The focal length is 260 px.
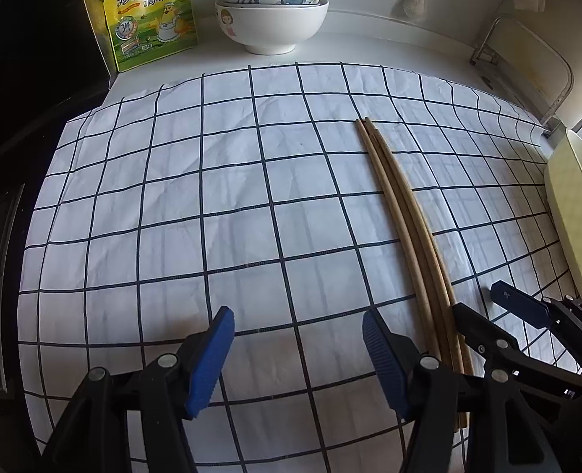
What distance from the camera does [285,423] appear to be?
115 mm

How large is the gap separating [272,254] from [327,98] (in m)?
0.164

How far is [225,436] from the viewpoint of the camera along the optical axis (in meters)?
0.109

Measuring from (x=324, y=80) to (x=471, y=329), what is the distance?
246 mm

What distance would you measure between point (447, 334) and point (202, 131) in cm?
24.1

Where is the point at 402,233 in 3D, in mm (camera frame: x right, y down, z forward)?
(76, -2, 165)

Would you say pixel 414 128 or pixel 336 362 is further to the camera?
pixel 414 128

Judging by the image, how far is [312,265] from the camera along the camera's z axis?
154 millimetres

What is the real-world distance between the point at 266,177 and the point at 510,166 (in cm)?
28.9

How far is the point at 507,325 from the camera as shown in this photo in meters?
0.142

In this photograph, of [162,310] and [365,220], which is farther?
[365,220]

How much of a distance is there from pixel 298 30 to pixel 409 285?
285 millimetres

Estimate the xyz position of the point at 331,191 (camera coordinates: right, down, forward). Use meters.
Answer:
(0.028, -0.032, 0.178)

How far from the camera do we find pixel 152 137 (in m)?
0.193

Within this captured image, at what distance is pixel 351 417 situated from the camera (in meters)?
0.117

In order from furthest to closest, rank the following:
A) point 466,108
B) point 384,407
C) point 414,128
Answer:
1. point 466,108
2. point 414,128
3. point 384,407

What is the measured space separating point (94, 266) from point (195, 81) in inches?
7.49

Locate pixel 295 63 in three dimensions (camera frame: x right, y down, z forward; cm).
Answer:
(0.3, -17.7, 22.0)

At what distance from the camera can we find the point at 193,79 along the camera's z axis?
0.688 feet

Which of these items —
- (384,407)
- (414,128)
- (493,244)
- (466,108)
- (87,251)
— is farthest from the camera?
(466,108)

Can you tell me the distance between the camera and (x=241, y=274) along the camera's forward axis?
150 mm

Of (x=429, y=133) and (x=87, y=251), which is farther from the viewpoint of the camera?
(x=429, y=133)

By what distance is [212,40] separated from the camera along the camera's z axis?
0.290 m
